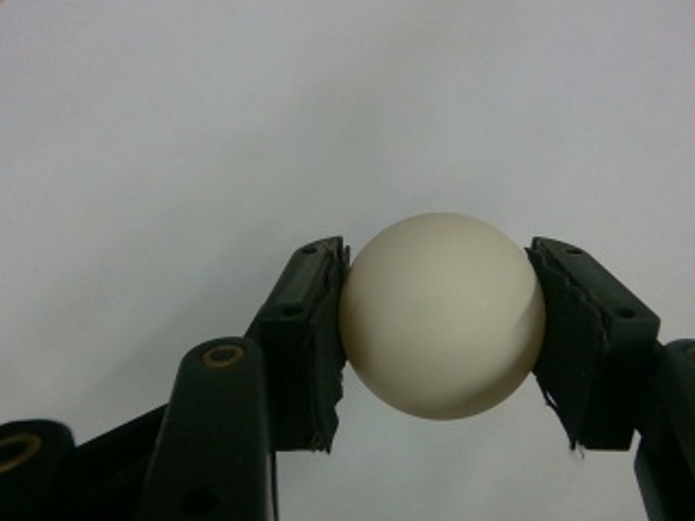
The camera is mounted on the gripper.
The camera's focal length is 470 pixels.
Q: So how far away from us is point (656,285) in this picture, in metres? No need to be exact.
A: 0.20 m
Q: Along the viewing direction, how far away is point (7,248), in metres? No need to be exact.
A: 0.22 m
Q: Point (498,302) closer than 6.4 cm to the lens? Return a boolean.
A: false
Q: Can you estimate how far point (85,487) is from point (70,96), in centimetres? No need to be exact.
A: 22 cm
